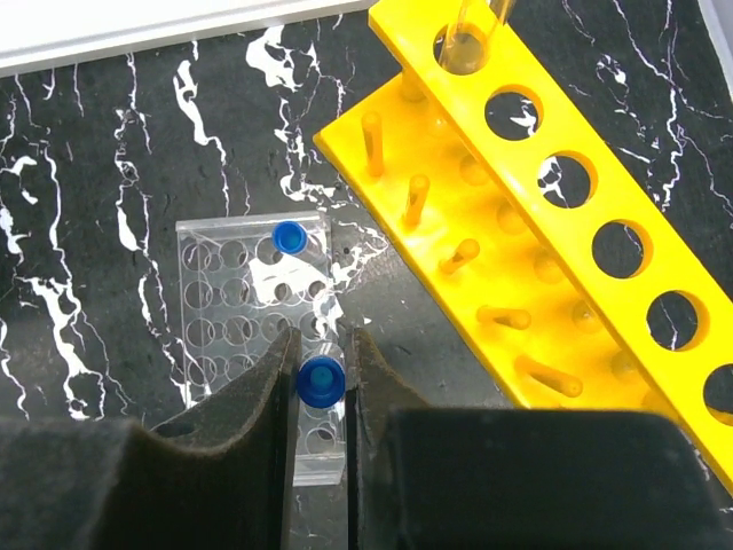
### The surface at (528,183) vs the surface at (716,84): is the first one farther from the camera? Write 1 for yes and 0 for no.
0

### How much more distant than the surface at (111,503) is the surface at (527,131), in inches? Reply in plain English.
Around 10 inches deeper.

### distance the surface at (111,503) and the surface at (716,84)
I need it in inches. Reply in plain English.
Looks like 13 inches.

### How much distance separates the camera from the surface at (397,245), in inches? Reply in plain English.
The camera is 11 inches from the surface at (397,245).

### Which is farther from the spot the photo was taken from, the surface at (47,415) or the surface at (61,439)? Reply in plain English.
That would be the surface at (47,415).

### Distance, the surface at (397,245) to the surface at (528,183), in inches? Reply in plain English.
Around 4 inches.

